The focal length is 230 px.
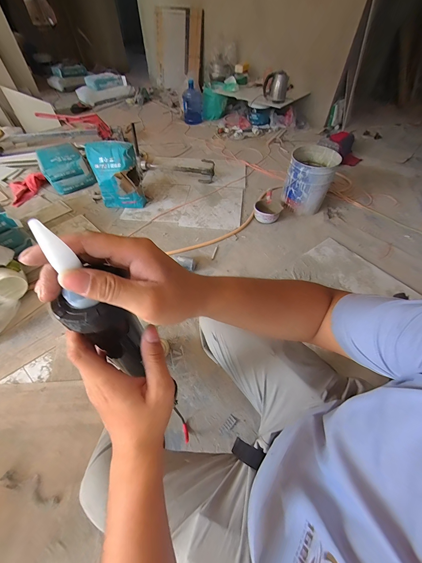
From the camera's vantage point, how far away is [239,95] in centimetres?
208.4

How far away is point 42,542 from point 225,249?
1280 millimetres

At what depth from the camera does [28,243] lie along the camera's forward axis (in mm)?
1248

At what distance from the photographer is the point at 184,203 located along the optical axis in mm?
1596

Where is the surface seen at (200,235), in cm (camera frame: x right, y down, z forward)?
(-6.2, -27.5, 140.4)

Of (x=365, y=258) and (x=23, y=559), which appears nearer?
(x=23, y=559)

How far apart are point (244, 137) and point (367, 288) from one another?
5.487 feet

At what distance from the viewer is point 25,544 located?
25.60 inches

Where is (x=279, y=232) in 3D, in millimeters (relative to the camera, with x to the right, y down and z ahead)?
(421, -304, 1442)

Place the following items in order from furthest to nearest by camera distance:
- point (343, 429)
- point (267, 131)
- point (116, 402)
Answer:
1. point (267, 131)
2. point (343, 429)
3. point (116, 402)

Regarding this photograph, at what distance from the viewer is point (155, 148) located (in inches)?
83.92

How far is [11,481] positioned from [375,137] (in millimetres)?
3255

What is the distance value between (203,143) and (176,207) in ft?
3.282

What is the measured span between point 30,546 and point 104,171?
156.4 centimetres

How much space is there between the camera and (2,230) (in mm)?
1141

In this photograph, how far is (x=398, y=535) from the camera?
0.159 metres

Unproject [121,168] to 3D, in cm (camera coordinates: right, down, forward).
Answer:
(-52.2, -65.6, 136.4)

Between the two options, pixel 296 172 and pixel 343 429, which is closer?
pixel 343 429

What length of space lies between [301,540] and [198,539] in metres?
0.262

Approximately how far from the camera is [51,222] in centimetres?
148.4

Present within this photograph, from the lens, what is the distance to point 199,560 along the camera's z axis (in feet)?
1.207

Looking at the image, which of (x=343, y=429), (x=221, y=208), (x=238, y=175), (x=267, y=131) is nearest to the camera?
(x=343, y=429)

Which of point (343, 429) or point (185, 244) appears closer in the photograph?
point (343, 429)
